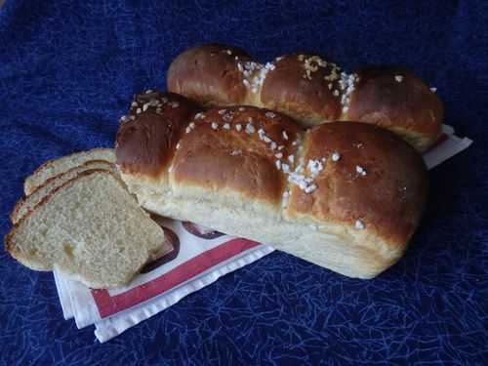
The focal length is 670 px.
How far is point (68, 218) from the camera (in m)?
0.480
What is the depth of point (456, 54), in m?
0.645
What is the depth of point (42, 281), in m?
0.477
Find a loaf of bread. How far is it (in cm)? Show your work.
Position in the image: (276, 180)
Opposite edges: (118, 139), (420, 215)
Apparent size = sqrt((420 - 118)**2 + (215 - 139)**2) = 311 px
True size ~ 20.7 cm
Distance = focal length * true size / apparent size = 670 * 20.7 / 311 = 44.6 cm
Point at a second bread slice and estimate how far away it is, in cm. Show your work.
Position in the image: (87, 232)
Opposite edges: (5, 238), (163, 232)
Apparent size = sqrt((163 - 5)**2 + (238 - 232)**2) = 158 px
True size ~ 11.2 cm
Distance = focal length * true size / apparent size = 670 * 11.2 / 158 = 47.5 cm
